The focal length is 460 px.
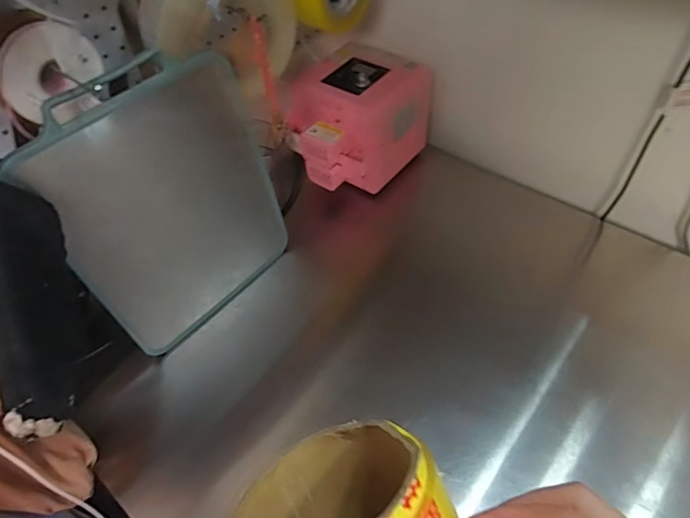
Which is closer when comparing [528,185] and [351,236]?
[351,236]

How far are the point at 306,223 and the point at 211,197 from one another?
255 millimetres

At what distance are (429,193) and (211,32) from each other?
717mm

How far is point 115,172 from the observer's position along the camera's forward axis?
540 millimetres

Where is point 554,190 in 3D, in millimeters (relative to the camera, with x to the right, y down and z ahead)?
(446, -147, 991)

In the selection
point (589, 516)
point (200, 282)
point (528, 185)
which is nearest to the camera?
point (589, 516)

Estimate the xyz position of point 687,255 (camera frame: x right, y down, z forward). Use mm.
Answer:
(594, -6, 809)

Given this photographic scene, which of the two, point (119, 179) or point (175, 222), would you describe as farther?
point (175, 222)

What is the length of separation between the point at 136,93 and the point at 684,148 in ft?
2.589

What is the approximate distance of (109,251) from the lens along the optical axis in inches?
22.47

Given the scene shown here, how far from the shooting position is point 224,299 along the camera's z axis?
749 millimetres

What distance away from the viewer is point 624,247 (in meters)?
0.886

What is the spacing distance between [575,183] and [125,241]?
84.7 cm

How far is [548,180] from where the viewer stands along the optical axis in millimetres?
1000

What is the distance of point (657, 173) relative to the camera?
0.773 metres

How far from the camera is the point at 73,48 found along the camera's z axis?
0.460 metres

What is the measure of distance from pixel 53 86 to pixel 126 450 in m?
0.599

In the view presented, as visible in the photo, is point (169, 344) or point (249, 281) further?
point (249, 281)

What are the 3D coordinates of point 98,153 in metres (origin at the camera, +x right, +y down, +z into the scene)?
(-0.275, -0.118, 0.511)

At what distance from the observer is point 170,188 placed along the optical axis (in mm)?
614

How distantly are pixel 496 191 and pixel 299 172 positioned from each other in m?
0.497

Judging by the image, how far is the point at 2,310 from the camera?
0.388m

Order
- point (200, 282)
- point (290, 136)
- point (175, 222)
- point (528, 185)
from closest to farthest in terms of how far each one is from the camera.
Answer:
point (175, 222)
point (200, 282)
point (290, 136)
point (528, 185)
